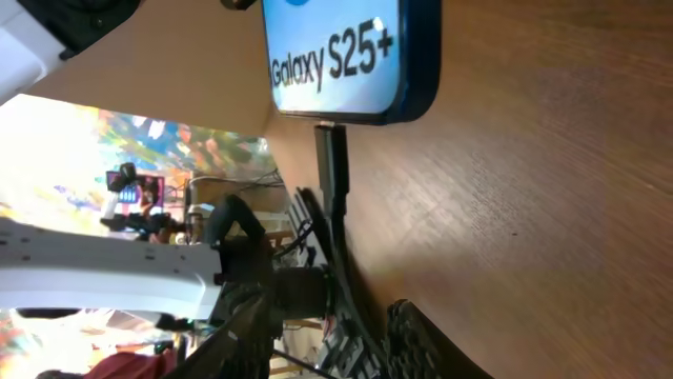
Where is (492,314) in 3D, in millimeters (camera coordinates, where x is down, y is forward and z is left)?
(93, 253, -119)

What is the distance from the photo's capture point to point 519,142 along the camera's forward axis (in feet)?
0.803

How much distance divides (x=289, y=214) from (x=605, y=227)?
45.7cm

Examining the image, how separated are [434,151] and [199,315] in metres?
0.282

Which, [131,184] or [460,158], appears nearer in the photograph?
[460,158]

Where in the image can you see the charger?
(331, 158)

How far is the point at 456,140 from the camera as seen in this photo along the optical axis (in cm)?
29.7

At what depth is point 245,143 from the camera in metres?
2.502

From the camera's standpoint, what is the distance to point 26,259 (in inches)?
10.51

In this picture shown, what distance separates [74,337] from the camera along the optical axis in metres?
2.814

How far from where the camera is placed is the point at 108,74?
0.674 m

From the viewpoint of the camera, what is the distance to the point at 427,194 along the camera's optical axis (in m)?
0.325

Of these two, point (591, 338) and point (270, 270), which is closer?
point (591, 338)

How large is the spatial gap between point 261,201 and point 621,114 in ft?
7.818

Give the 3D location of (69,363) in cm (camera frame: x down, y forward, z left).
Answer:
(149.7, 290.6, 226.5)

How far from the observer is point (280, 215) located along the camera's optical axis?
2.503 meters

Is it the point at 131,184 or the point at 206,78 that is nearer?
the point at 206,78

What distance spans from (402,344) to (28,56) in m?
0.242
